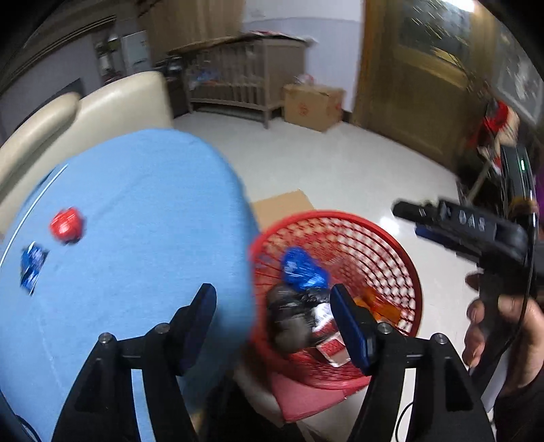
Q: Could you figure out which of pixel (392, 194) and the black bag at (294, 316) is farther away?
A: Probably pixel (392, 194).
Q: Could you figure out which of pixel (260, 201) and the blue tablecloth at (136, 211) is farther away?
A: Probably pixel (260, 201).
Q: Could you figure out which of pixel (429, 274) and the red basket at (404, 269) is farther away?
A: Probably pixel (429, 274).
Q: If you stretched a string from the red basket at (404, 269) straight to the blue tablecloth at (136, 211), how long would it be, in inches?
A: Estimated: 15.8 in.
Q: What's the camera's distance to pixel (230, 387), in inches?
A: I'd say 5.5 in.
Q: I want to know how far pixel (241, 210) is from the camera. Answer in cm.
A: About 25.6 cm from the camera.
